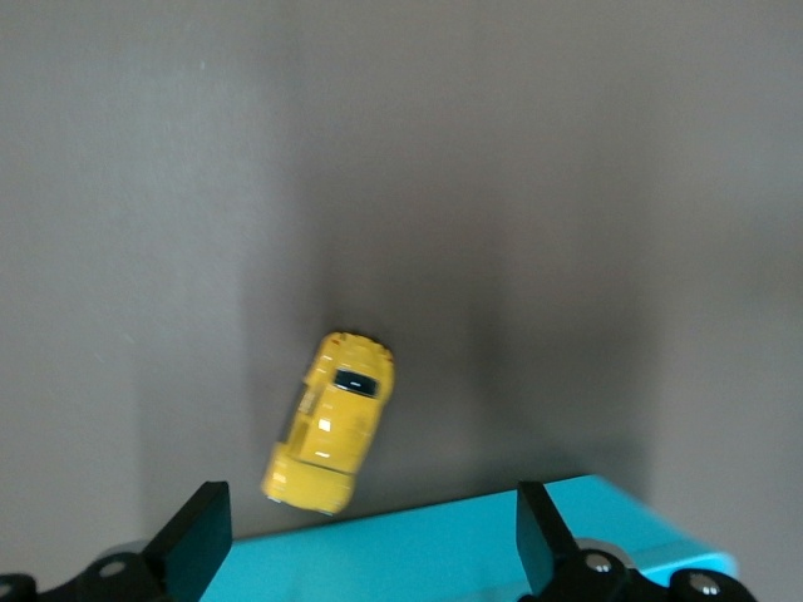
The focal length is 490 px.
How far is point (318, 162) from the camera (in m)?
0.260
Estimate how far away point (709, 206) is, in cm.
32.1
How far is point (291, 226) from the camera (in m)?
0.262
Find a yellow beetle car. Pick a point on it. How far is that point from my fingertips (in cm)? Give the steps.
Where the fingertips would meet: at (374, 490), depth: about 16.4 cm
Yellow beetle car: at (314, 467), depth: about 25.4 cm
Ahead = object depth - fingertip depth = 25.4 - 16.4 = 9.0 cm
Right of the fingertips: about -3.7 cm
Down from the fingertips: about 2.2 cm
Straight-line distance = sqrt(ahead^2 + right^2 + down^2) = sqrt(9.0^2 + (-3.7)^2 + 2.2^2) = 10.0 cm
